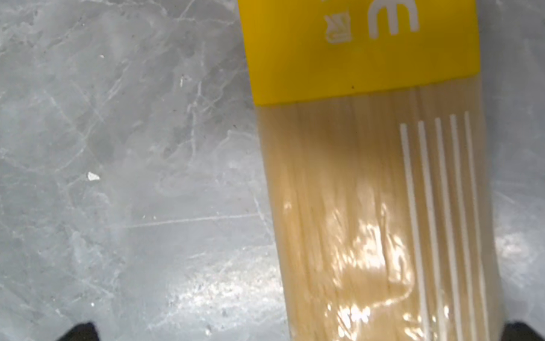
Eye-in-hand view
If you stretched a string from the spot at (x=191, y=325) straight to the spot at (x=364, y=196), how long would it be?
113 mm
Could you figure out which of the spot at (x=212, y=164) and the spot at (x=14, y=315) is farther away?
the spot at (x=14, y=315)
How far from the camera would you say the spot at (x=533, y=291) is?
158 mm
